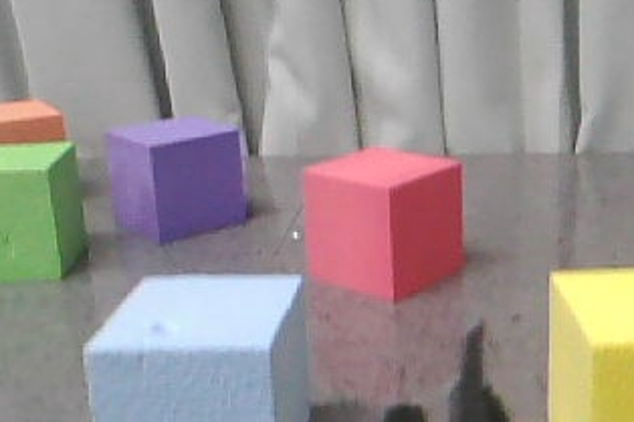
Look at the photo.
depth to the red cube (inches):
19.1
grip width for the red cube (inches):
3.2
